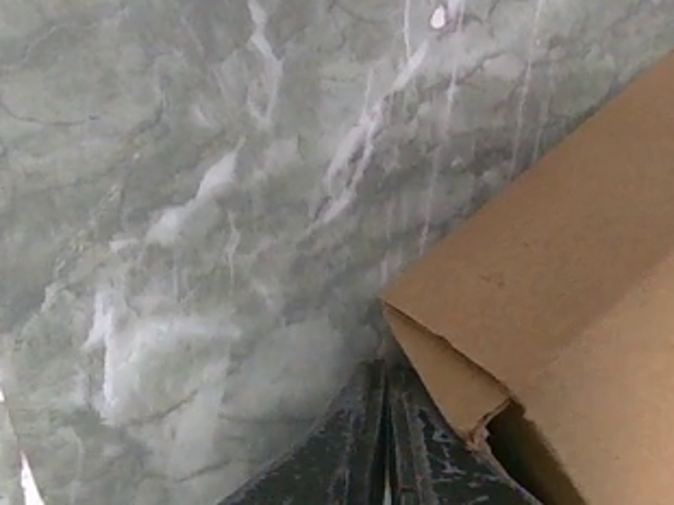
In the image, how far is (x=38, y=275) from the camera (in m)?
0.132

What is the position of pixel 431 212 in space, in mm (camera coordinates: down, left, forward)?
(-7, -17, 151)

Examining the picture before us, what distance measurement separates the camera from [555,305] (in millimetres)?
111

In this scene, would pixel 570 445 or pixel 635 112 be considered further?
pixel 635 112

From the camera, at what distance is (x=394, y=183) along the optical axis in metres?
0.147

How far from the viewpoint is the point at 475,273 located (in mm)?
131

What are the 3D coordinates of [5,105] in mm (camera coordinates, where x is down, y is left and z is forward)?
(-21, 48, 127)

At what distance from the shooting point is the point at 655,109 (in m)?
0.139

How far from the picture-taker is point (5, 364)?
0.133 metres

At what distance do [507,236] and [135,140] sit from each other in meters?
0.060

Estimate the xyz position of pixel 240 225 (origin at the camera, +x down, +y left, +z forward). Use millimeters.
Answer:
(-4, 16, 140)

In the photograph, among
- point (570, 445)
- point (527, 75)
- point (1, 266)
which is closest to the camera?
point (570, 445)

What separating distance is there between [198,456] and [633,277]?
79 millimetres

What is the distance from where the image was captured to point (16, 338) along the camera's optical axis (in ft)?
0.436

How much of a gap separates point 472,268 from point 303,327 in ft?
0.106

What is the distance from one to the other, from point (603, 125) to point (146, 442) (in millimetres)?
94

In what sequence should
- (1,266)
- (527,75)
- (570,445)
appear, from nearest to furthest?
(570,445)
(1,266)
(527,75)

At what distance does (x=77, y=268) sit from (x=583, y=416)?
7.9 cm

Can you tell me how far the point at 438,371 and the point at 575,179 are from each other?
0.041 m

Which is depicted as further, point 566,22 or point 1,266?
point 566,22

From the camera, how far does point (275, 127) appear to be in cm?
13.9

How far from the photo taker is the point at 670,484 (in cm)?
11.0
